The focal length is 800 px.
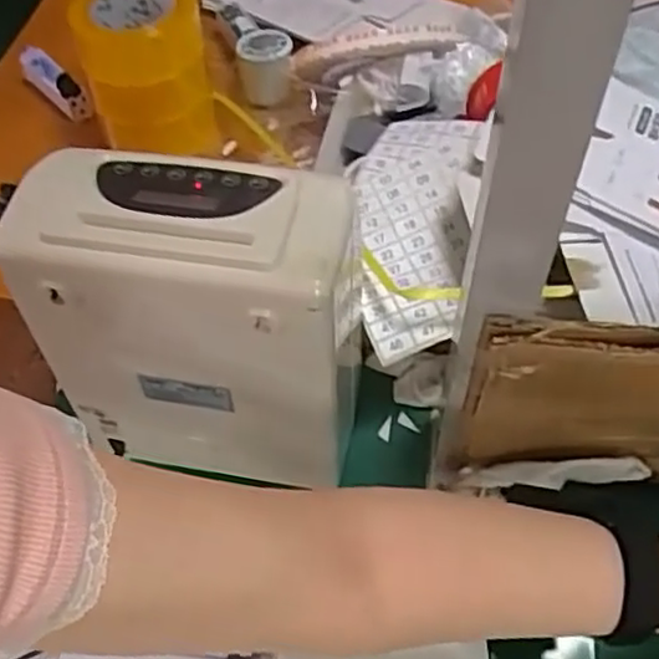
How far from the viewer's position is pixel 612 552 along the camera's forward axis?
0.38 m

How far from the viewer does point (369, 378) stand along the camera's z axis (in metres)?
0.64

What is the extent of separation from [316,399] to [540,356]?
0.13 meters

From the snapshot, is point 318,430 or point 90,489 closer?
point 90,489

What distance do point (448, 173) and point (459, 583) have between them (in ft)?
1.09

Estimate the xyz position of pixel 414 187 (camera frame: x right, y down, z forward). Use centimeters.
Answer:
(6.4, -10.7, 59.9)

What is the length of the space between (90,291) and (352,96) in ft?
1.14

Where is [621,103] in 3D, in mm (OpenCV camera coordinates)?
(208, -161, 571)

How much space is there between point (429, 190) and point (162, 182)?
0.754 feet

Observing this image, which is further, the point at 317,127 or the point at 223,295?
the point at 317,127

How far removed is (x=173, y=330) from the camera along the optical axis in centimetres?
44.4

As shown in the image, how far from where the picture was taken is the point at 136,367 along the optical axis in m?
0.48

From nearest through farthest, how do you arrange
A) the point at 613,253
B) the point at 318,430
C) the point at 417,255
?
the point at 318,430, the point at 613,253, the point at 417,255

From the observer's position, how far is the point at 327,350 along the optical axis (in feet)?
1.40

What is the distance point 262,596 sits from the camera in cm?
29.2

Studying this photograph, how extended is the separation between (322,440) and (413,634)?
0.484 ft

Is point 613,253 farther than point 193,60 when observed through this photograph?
No

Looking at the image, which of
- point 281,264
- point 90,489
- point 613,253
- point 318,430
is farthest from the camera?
point 613,253

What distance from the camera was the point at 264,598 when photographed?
0.959ft

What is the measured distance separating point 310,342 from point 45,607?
213mm

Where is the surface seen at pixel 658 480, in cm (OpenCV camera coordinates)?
(23.5, 10.8, 58.7)

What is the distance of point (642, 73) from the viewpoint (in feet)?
2.45

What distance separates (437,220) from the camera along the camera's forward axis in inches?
23.41
